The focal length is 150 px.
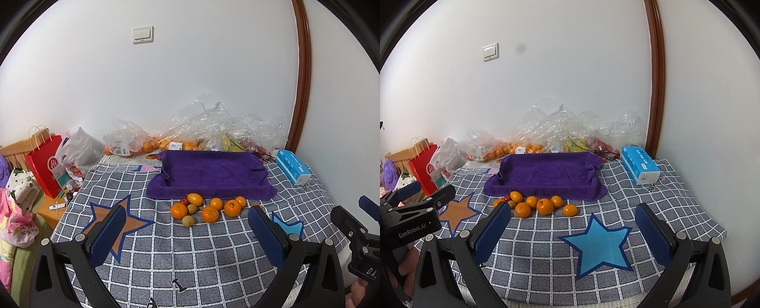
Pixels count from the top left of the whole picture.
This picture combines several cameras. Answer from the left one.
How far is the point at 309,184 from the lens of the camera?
0.438 metres

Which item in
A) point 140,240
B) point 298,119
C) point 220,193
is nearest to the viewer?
point 140,240

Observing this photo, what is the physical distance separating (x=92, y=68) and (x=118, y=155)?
1.457ft

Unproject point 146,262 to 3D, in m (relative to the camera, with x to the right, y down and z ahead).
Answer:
(-0.079, 0.193, 0.234)

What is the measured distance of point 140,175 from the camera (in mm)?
470

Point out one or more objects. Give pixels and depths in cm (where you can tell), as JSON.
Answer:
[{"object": "red paper bag", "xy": [43, 163]}, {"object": "small red fruit", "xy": [184, 201], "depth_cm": 36.7}, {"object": "purple towel-lined tray", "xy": [209, 172], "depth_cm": 48.9}]

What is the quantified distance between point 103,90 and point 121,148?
305mm

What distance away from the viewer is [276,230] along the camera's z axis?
72 millimetres

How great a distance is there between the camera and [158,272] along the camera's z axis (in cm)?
21.8

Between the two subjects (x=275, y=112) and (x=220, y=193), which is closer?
(x=220, y=193)

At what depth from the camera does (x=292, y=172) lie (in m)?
0.436

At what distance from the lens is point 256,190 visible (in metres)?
0.384

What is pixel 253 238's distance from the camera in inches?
11.04

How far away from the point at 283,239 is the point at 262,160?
0.560 meters

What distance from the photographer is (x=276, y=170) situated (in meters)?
0.496

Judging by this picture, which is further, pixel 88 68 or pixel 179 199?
pixel 88 68

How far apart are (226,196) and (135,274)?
303mm

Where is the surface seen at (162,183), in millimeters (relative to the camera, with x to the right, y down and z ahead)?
(-67, 53, 395)
